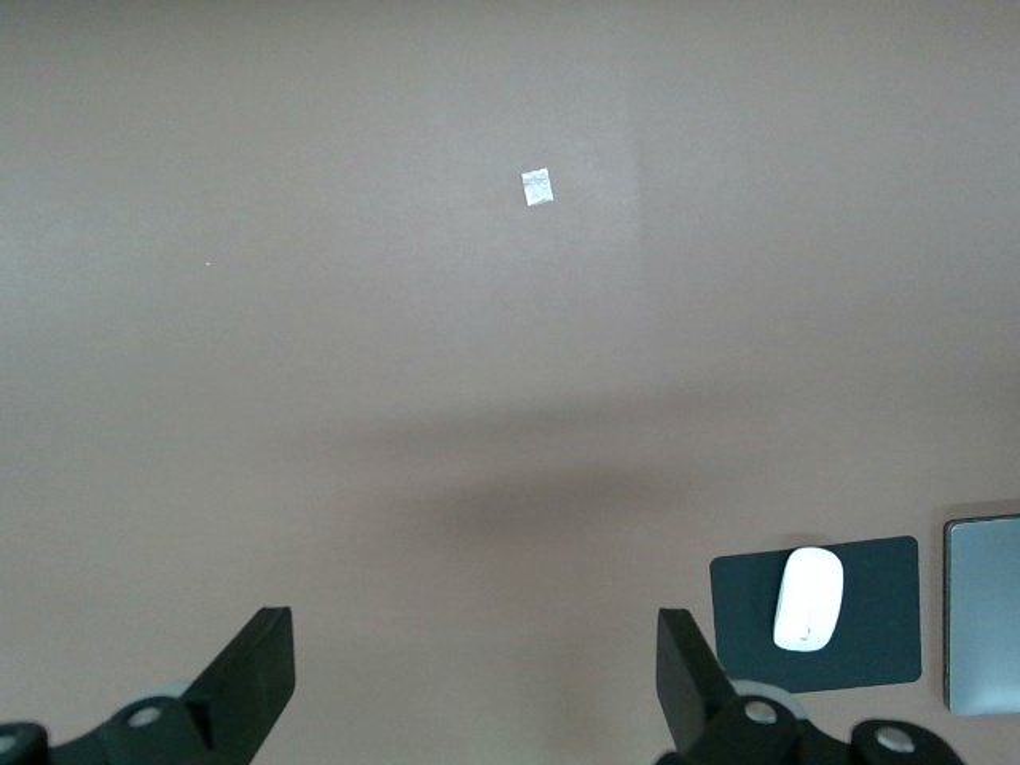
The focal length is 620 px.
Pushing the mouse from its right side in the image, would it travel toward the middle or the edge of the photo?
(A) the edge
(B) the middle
(B)
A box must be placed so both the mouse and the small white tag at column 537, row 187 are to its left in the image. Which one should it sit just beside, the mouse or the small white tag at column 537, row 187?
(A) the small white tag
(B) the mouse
(B)
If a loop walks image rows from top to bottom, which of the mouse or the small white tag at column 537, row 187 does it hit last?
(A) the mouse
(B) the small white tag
(A)
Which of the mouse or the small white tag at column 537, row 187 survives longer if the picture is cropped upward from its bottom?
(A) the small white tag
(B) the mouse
(A)
